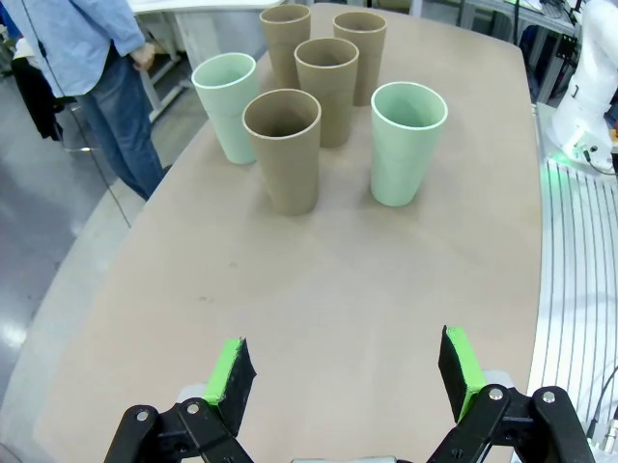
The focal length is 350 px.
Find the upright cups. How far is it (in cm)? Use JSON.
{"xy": [282, 149], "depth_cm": 40.6}
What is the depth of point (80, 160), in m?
1.760
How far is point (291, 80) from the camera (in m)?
0.641
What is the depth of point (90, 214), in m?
1.555
